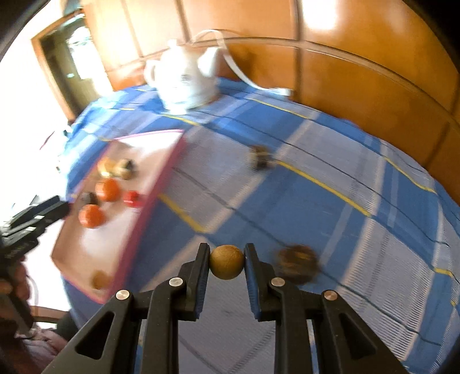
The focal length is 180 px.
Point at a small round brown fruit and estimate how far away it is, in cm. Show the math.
Position in the image: (226, 262)
Opposite edges: (227, 244), (227, 280)
Span in the image = 280 - 244 = 36 px
Physical span ~ 2.3 cm
Distance from the camera = focal length * physical span / span in the image = 180 * 2.3 / 36 = 11.5 cm
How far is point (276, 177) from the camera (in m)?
0.247
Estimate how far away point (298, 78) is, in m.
0.332
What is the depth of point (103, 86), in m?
2.269
